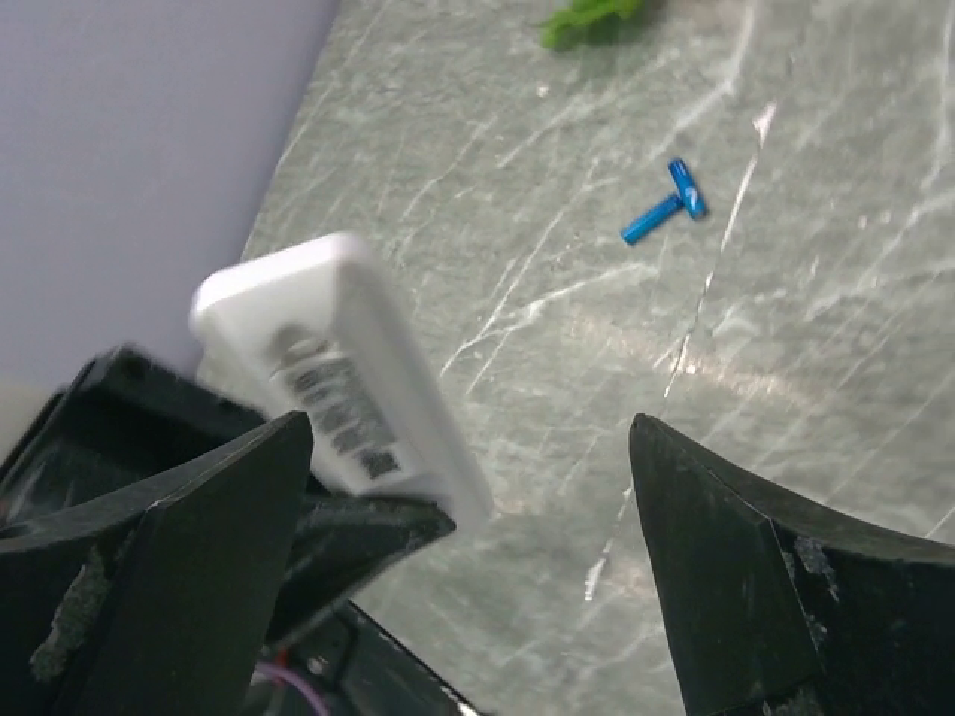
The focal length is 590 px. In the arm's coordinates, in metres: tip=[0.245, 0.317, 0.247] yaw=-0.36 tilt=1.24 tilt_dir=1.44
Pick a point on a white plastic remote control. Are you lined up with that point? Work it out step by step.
White plastic remote control: pixel (306, 316)
Spot straight below the gripper: (714, 485)
Offset right in the image ≈ -0.023 m
Offset up in the image ≈ 0.023 m
Image right, in the arm's axes = (cos(yaw), sin(yaw)) = (cos(-0.36), sin(-0.36)) = (0.936, -0.352)
Image up, in the arm's axes = (-sin(yaw), cos(yaw)) = (0.352, 0.936)
Move = offset right × image right + offset up × image up = -0.023 × (0.936, -0.352) + 0.023 × (0.352, 0.936) = (-0.013, 0.030) m
New position = tip + move = (0.245, 0.317) + (-0.013, 0.030) = (0.232, 0.347) m
Length of the move = √((-0.013)² + 0.030²) = 0.033 m
Lined up (within 0.02 m)? 0.033 ≥ 0.02, so no
